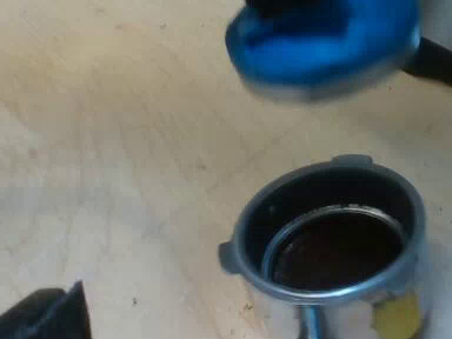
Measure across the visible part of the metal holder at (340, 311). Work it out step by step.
True size: about 5.1 cm
Opposite edges: (253, 302), (424, 283)
Size in pixels = sqrt((424 - 253)^2 + (302 - 283)^2) = 172 px
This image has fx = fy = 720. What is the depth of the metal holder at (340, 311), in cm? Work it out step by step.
Depth = focal length * true size / size in pixels = 720 * 5.1 / 172 = 21.3 cm
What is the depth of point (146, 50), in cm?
35.6
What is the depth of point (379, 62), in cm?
16.7
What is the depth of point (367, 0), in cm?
17.1
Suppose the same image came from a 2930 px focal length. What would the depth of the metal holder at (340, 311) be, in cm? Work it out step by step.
Depth = focal length * true size / size in pixels = 2930 * 5.1 / 172 = 86.9 cm
